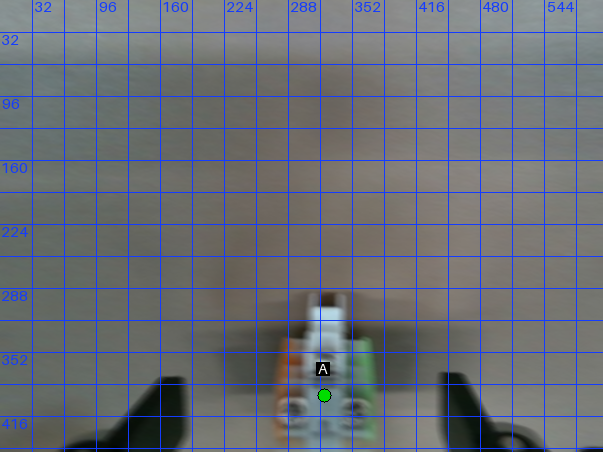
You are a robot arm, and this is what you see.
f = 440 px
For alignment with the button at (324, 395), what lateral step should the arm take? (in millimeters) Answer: right 5 mm
